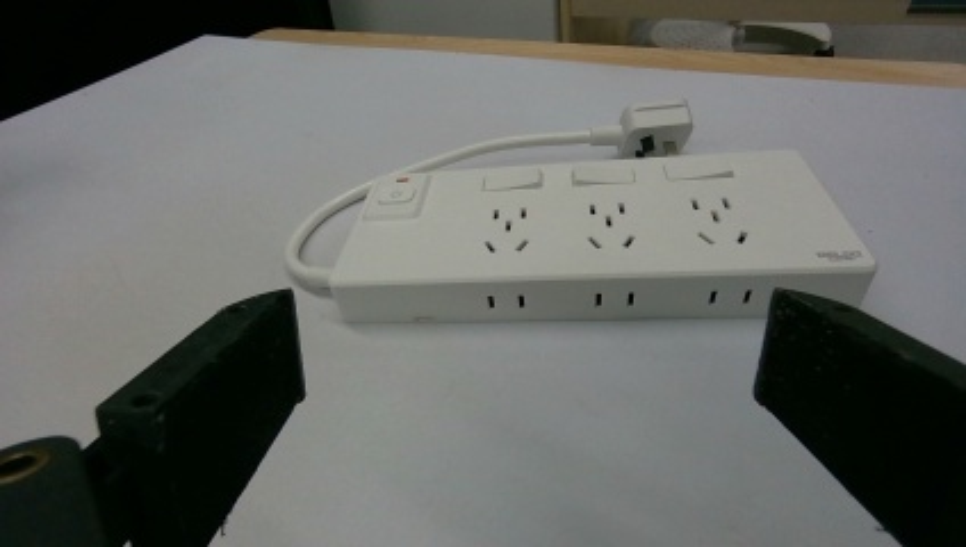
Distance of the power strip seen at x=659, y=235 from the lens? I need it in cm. approx. 20.3 cm
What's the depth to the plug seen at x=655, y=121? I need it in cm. approx. 25.9 cm
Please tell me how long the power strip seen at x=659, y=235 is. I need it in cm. approx. 21.0 cm
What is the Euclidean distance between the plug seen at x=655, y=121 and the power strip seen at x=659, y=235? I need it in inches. approx. 3.4 in
